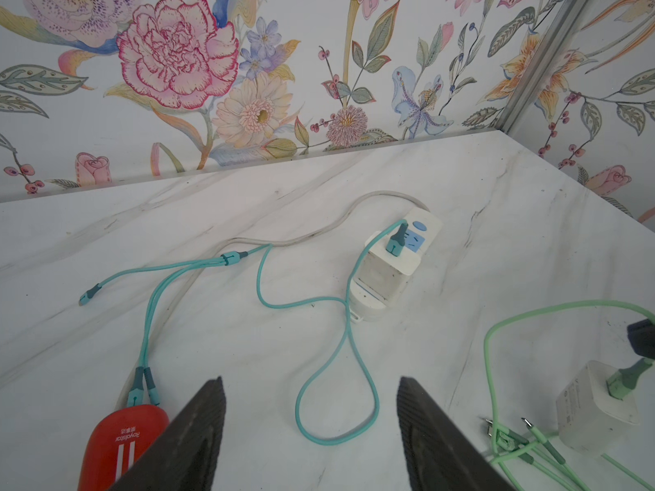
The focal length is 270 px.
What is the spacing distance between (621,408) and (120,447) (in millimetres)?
373

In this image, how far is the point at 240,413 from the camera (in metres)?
0.248

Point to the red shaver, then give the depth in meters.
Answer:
(123, 438), 0.193 meters

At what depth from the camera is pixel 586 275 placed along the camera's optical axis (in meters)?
0.420

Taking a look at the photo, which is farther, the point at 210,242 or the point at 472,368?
the point at 210,242

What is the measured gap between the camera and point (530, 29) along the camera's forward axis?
597 millimetres

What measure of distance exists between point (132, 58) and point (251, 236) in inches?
10.58

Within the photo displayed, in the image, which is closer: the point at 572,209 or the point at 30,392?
the point at 30,392

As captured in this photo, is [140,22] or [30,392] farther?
[140,22]

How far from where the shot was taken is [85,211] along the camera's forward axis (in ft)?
1.197

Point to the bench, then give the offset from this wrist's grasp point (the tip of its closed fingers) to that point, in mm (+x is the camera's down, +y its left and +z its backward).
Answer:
(477, 262), offset (-26, -216, -309)

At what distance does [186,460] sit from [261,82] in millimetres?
474

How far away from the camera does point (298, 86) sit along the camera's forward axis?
1.513 feet

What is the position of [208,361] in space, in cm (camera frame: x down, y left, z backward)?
(10.7, 11.8, -27.1)

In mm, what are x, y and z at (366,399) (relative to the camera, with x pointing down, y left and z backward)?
(138, -36, -271)

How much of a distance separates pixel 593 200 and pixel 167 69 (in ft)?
2.513

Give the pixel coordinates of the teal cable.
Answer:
(231, 258)

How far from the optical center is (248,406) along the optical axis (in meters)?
0.252

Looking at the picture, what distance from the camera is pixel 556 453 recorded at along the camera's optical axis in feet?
0.866

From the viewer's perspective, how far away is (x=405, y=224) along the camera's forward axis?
0.262m
